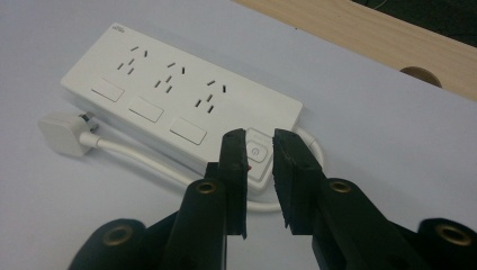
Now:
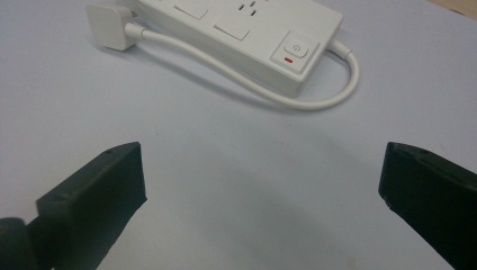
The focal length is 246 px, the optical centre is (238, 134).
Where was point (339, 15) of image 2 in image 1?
[299, 104]
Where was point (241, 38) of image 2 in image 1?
[198, 143]
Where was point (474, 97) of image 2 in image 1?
[441, 178]
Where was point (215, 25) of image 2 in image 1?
[171, 128]
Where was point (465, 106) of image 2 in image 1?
[432, 190]
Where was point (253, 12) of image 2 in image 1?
[210, 109]
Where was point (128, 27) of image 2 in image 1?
[83, 137]
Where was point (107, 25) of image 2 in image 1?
[60, 137]
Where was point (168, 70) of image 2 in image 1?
[129, 172]
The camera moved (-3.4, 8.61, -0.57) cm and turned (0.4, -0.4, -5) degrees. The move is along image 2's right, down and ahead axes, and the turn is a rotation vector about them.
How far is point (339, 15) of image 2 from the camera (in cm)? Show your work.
Match in image 1: (299, 104)
Lens distortion: small
Without the rotation = (299, 104) rotated by (-0.4, 0.4, 5) degrees = (303, 111)
Shift in y = 111 − 15 = 96 px
Pixels from centre = 111 − 134 = -23 px
Depth = (focal length × move down − pixels from centre × move ahead) ÷ shift = (246 × 8.61 − (-23) × (-0.57)) ÷ 96 = (2118.06 − 13.11) ÷ 96 = 2104.95 ÷ 96 = 21.9 cm
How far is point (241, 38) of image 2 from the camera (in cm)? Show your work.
Match in image 1: (198, 143)
Lens distortion: small
Without the rotation = (198, 143) rotated by (-0.4, 0.4, 5) degrees = (199, 141)
Shift in y = 141 − 38 = 103 px
Pixels from centre = 141 − 134 = 7 px
Depth = (focal length × move down − pixels from centre × move ahead) ÷ shift = (246 × 8.61 − 7 × (-0.57)) ÷ 103 = (2118.06 − (-3.99)) ÷ 103 = 2122.05 ÷ 103 = 20.6 cm
